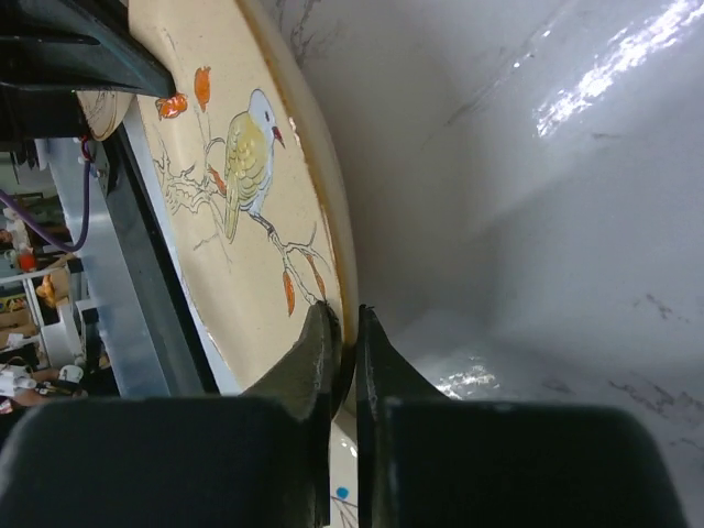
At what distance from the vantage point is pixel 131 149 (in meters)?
0.41

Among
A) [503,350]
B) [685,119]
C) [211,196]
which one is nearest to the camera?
[685,119]

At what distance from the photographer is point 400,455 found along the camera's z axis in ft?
0.11

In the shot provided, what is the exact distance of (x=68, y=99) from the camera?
44.1cm

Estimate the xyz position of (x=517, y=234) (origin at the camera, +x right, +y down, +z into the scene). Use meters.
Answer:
(0.043, -0.008, 0.111)

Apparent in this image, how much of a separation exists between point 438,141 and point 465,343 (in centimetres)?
6.2

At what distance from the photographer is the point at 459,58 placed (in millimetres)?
113

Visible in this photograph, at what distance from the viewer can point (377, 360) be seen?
0.10 m

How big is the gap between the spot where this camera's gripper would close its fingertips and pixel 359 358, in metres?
0.04

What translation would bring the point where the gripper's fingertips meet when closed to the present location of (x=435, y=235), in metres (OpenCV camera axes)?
(0.028, -0.030, -0.016)

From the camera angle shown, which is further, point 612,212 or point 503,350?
point 503,350

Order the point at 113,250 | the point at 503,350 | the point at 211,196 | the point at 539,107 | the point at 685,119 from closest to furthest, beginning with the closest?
1. the point at 685,119
2. the point at 539,107
3. the point at 503,350
4. the point at 211,196
5. the point at 113,250

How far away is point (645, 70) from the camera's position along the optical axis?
0.271ft

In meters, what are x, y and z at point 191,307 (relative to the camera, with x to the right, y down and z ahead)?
(-0.129, 0.035, 0.350)

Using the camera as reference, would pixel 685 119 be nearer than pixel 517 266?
Yes

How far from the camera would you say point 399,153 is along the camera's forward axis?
137mm

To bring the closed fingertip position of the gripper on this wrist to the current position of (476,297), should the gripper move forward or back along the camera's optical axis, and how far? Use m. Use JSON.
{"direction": "back", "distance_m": 0.023}

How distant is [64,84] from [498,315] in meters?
0.23

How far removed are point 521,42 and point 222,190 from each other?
0.492ft

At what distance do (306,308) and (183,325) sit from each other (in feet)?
0.83

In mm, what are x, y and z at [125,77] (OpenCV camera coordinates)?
(-109, -92, 208)

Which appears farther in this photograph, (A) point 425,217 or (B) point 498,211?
(A) point 425,217

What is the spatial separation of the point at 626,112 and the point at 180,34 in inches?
6.84

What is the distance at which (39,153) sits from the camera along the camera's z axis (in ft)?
2.73

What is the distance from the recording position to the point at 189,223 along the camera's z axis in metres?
0.25

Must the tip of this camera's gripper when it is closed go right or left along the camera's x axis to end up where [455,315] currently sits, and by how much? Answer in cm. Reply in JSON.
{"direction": "right", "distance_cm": 3.5}

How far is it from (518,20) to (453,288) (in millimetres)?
72
